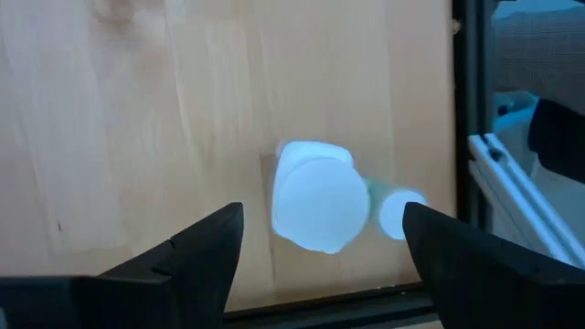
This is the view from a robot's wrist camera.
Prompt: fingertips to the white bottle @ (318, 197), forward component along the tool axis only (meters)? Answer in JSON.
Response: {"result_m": 0.012}

